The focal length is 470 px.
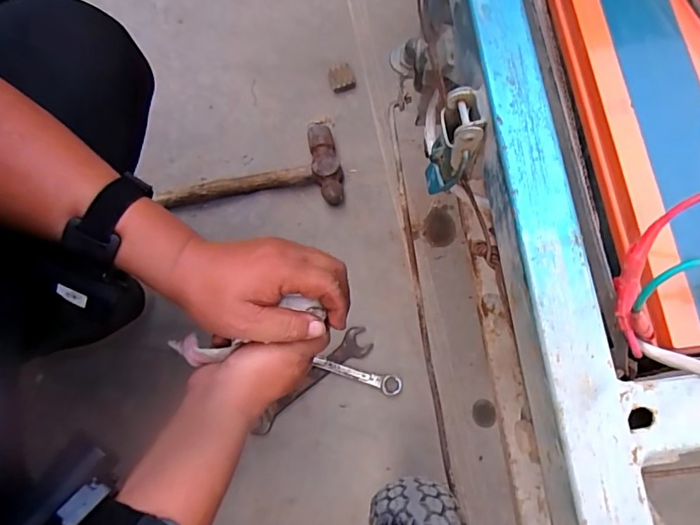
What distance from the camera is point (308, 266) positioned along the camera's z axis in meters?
0.374

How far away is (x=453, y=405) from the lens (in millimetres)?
650

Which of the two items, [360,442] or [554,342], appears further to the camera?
[360,442]

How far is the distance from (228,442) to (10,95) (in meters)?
0.280

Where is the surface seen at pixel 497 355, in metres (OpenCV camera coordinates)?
(0.129, 0.081, 0.404)

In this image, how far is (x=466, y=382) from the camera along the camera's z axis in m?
0.651

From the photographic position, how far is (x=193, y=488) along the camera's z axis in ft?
1.033

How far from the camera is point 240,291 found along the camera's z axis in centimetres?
35.2

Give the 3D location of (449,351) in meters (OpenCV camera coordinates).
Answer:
(0.142, 0.126, 0.664)

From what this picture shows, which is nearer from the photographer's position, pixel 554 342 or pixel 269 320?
pixel 554 342

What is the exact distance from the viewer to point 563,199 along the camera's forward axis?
0.701ft

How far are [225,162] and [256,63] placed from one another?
0.185 meters

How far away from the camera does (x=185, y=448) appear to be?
0.336 m

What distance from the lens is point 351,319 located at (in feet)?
2.253

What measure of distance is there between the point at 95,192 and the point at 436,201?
480mm

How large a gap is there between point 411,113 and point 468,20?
51.5 centimetres

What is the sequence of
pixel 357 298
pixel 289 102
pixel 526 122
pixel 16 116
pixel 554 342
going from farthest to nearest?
pixel 289 102
pixel 357 298
pixel 16 116
pixel 526 122
pixel 554 342

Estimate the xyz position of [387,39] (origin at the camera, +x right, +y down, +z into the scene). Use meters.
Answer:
(0.065, -0.383, 0.812)

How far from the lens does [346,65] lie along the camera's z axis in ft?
2.568

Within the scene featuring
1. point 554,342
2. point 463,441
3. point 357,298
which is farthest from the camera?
point 357,298

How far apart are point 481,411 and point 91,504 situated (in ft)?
1.564

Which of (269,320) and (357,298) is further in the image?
(357,298)

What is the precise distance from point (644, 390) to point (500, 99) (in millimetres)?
148
